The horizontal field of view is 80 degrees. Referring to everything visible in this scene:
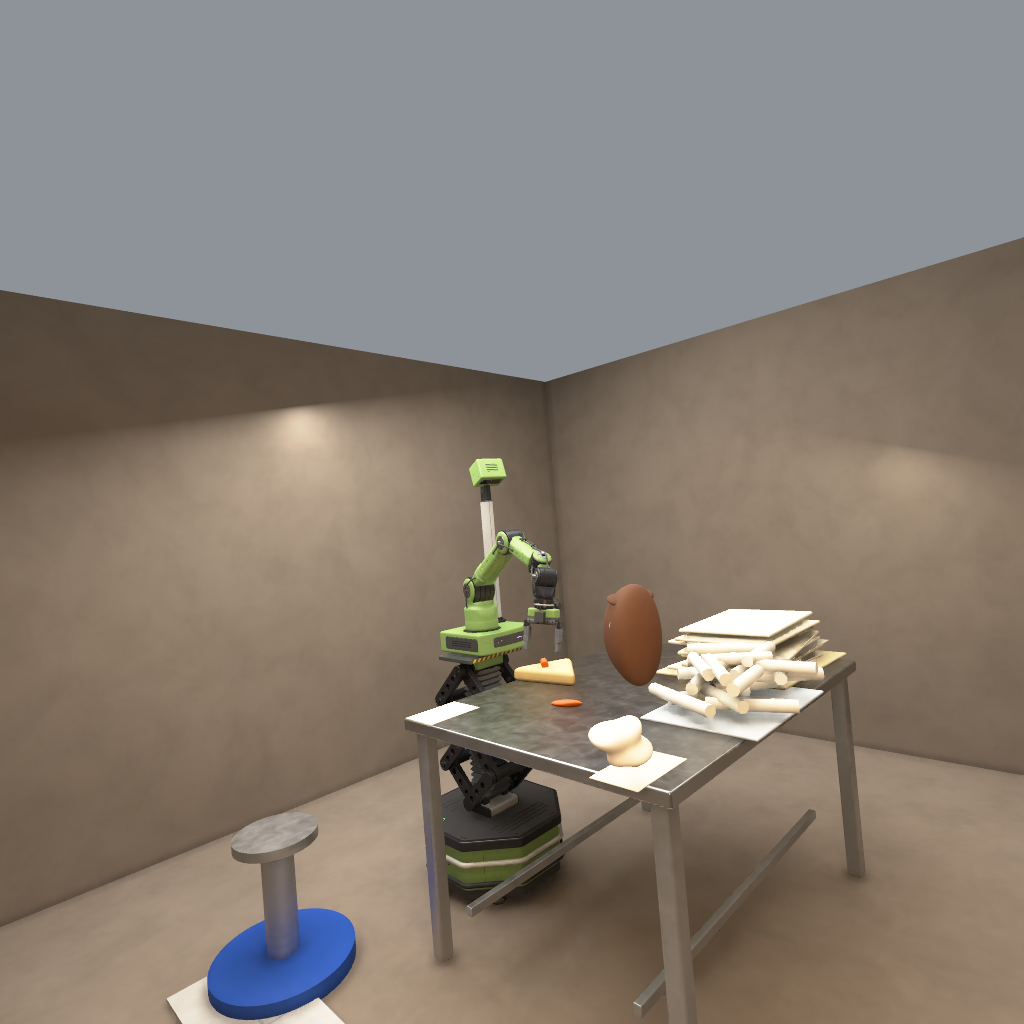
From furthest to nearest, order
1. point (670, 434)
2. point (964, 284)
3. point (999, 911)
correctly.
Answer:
point (670, 434), point (964, 284), point (999, 911)

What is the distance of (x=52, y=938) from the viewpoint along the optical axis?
2190mm

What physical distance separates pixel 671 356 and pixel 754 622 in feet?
7.50

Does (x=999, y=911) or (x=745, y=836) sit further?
(x=745, y=836)

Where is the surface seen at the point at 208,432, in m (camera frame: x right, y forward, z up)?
(-1.471, 2.948, 0.385)

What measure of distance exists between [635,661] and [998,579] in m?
2.40

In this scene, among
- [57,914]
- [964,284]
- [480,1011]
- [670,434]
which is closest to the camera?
[480,1011]

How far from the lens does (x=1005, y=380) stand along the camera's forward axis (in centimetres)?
280.2

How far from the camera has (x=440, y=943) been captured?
6.229ft

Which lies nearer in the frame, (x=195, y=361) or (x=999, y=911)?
(x=999, y=911)

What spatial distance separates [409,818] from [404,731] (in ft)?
2.46

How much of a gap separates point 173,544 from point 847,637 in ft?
11.38

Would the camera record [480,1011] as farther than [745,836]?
No

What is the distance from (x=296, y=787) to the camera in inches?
122.94

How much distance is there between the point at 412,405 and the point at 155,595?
5.913 ft

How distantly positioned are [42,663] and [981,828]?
3.79m

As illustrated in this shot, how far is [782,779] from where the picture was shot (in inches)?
117.18

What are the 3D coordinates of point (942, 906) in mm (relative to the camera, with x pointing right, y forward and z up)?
(1396, 1972, -1279)

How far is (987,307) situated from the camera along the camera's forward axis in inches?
111.70

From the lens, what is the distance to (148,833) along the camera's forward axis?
2.65 m

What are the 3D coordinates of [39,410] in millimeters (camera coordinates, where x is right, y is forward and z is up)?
(-1932, 2487, 415)

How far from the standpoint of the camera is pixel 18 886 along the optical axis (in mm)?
2330

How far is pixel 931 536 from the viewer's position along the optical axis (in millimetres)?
3027
